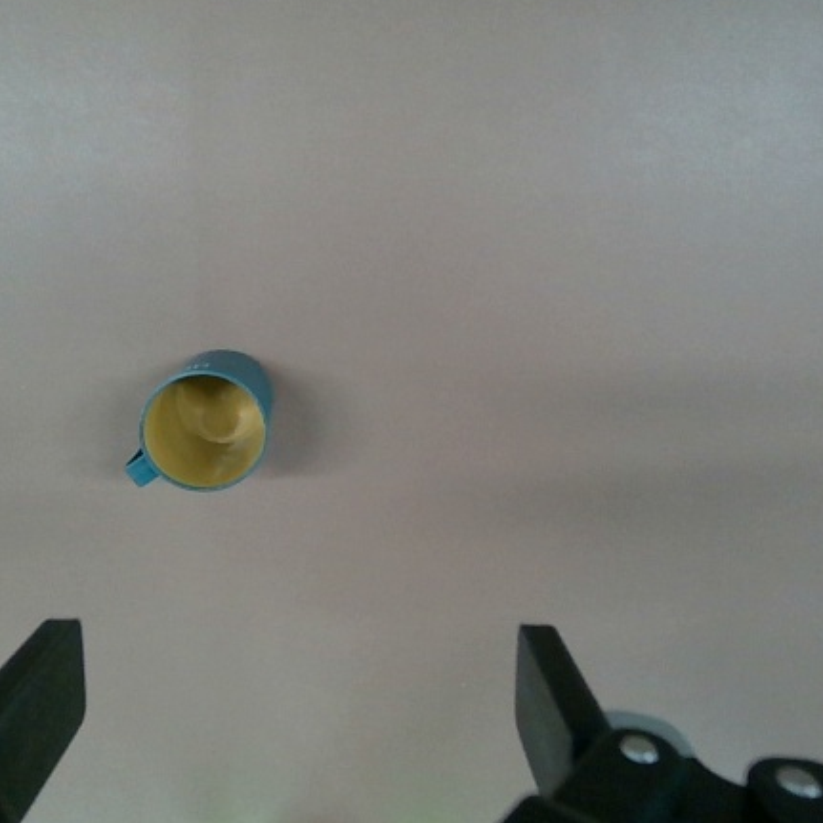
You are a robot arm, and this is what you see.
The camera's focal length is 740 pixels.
Robot self-check: advance 30 centimeters in gripper direction; still short of the cup at (205, 424)? Return a boolean. true
does the gripper's pointing line pass within 4.4 centimeters of the cup at (205, 424)
Return a boolean. false
